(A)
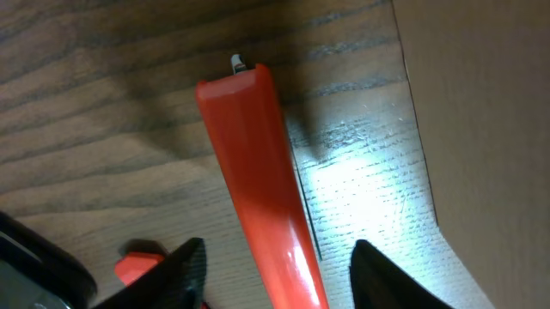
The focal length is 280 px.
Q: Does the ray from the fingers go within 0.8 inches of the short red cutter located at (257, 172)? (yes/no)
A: no
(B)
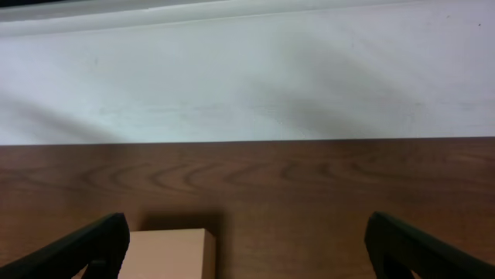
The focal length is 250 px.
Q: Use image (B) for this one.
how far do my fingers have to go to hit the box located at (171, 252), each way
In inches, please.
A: 5.3 inches left / 11.7 inches down / 9.8 inches forward
